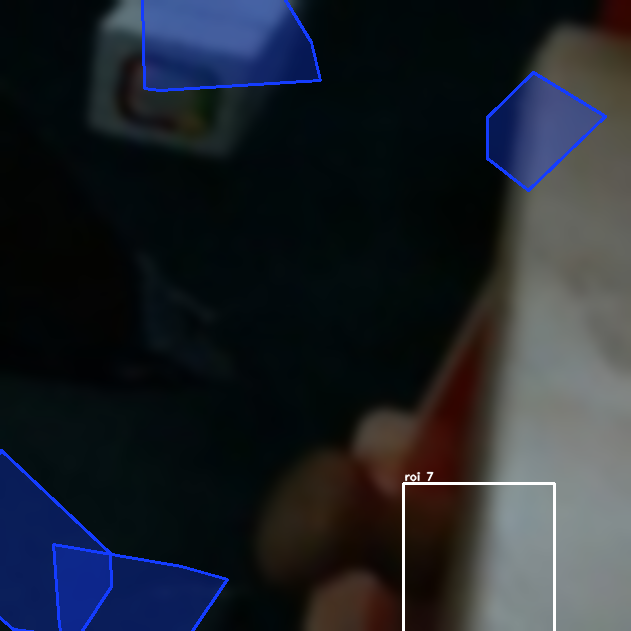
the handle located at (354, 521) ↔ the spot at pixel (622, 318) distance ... 4.9 cm
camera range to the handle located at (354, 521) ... 14.5 cm
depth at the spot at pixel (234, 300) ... 28.7 cm
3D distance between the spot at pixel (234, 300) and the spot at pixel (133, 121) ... 9.0 cm
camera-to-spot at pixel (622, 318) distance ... 11.5 cm
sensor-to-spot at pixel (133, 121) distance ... 34.4 cm
